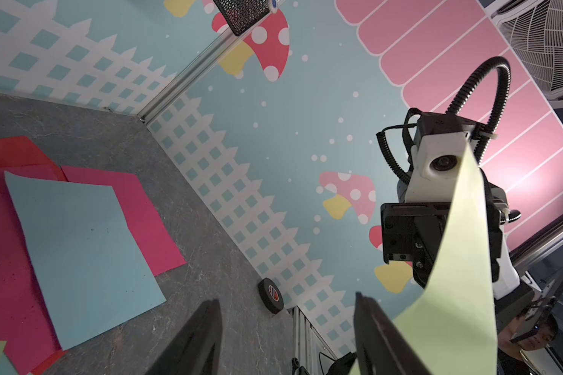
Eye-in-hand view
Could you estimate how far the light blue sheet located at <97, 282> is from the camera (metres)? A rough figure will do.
around 0.32 metres
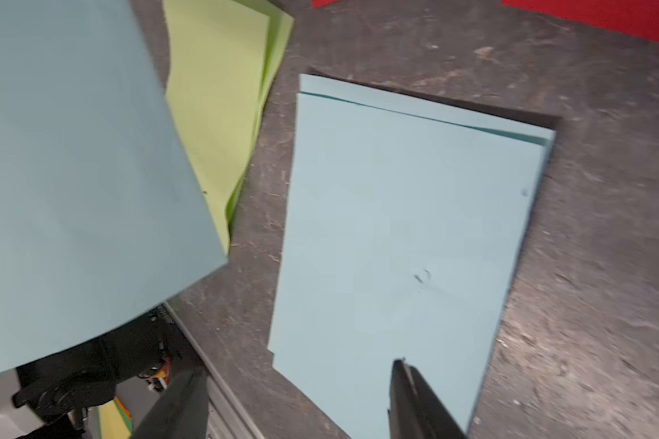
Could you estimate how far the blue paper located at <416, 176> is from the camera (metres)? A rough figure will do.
around 0.21 metres
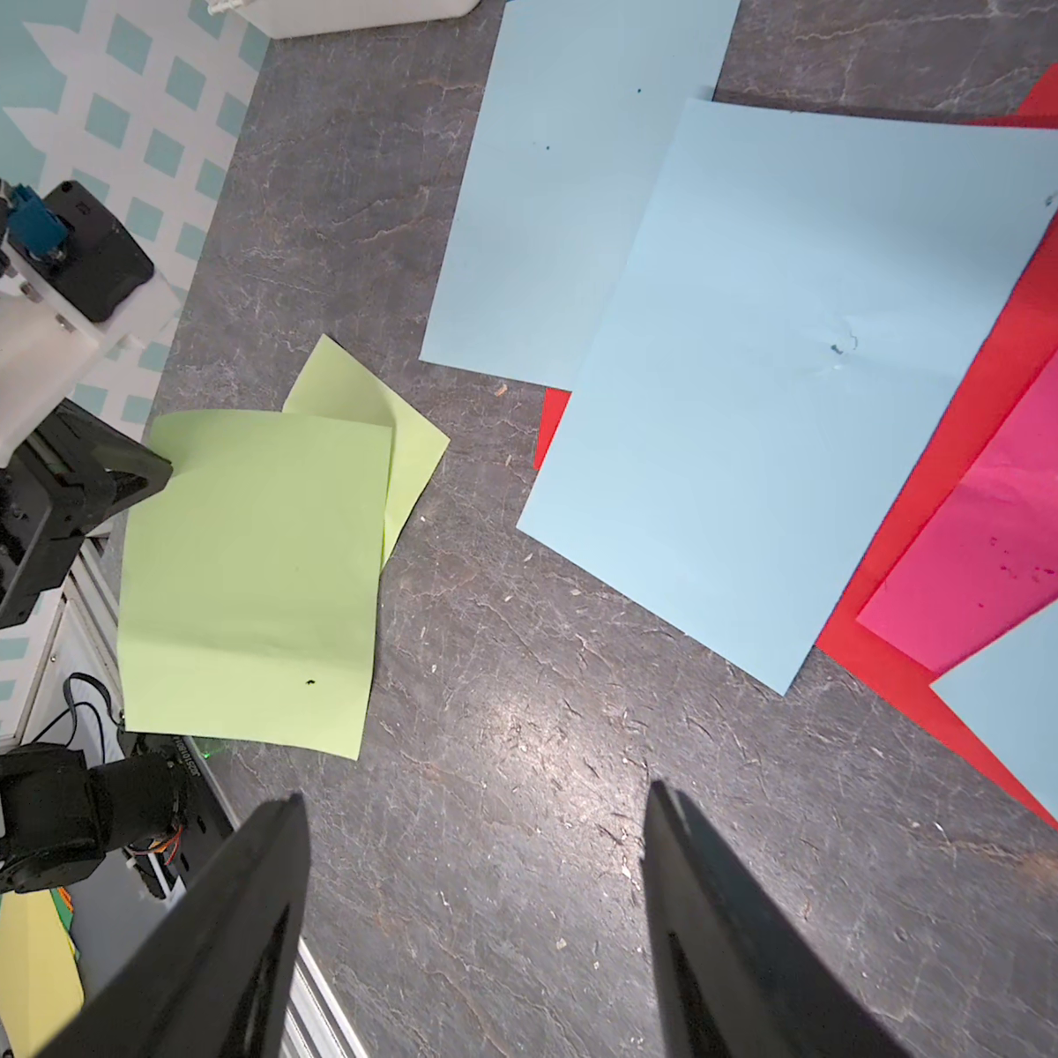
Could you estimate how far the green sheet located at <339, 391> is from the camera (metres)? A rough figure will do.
around 0.43 metres
